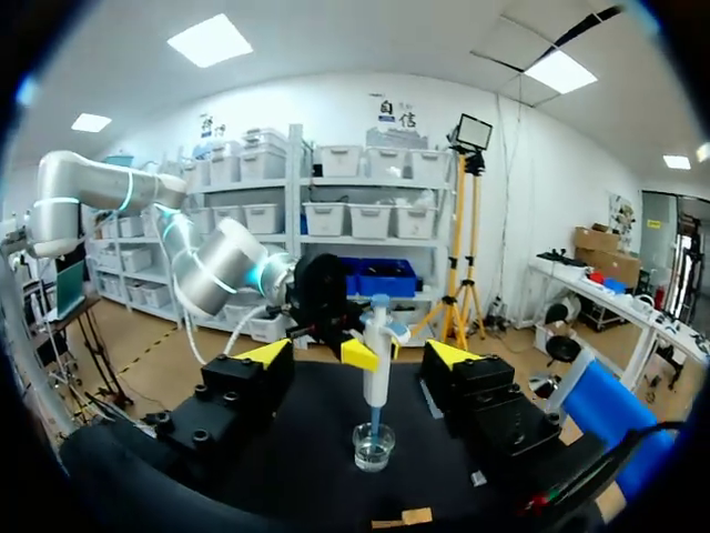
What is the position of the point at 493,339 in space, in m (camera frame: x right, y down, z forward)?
(1.322, 0.796, 1.954)

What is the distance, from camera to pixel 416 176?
158.5 centimetres

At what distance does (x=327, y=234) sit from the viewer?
164.1 centimetres

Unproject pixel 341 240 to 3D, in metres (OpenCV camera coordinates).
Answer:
(-0.132, -0.132, 1.659)

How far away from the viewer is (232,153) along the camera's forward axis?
1.574 meters

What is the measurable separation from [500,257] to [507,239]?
20.9 cm

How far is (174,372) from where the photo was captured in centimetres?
125.1

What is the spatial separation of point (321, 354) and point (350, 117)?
7.041ft

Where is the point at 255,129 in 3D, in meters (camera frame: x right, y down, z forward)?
(-0.809, -1.006, 1.491)

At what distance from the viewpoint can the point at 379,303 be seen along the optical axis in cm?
21.5

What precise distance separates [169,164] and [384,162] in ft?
6.663

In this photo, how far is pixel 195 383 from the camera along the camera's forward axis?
3.982 ft

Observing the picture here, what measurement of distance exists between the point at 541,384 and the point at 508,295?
1268mm

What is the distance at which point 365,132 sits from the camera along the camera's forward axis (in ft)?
6.522

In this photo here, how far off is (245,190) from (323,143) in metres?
0.876

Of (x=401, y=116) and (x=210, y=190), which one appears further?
(x=401, y=116)

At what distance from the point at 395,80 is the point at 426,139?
733 mm

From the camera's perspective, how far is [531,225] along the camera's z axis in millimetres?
2124

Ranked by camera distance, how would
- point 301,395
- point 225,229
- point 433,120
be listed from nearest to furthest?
point 225,229 < point 301,395 < point 433,120

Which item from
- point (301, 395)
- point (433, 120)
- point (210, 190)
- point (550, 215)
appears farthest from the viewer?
point (550, 215)

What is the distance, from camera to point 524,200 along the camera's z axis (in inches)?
81.64

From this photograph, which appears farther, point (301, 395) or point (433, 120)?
point (433, 120)

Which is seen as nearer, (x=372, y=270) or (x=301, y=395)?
(x=301, y=395)
